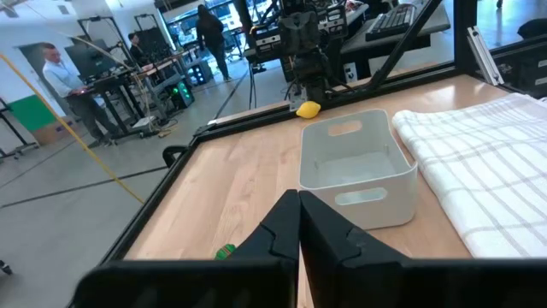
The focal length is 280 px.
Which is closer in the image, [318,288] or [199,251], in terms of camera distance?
[318,288]

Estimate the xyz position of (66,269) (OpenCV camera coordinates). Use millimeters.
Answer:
(-1482, 793, 1933)

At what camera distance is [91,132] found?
4.014 meters

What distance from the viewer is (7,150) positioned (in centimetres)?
458.1

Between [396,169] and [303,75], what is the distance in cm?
38.0

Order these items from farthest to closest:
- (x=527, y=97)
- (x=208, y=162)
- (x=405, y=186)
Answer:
(x=208, y=162) → (x=527, y=97) → (x=405, y=186)

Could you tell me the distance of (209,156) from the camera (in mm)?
719

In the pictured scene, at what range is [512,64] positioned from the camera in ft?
2.144

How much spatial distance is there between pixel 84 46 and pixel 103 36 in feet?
0.960

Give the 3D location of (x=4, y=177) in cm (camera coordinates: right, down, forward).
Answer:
(-425.1, 32.6, 429.6)

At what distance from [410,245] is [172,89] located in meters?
4.662

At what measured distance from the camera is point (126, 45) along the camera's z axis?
12.524 ft

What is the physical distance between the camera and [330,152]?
50.5cm

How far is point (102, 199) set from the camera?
275.5 centimetres

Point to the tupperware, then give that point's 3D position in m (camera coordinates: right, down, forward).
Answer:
(355, 167), at (0.136, 0.018, 0.475)

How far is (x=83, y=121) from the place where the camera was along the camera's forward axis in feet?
12.837

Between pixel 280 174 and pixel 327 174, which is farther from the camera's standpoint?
pixel 280 174

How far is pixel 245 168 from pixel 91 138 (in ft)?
15.620
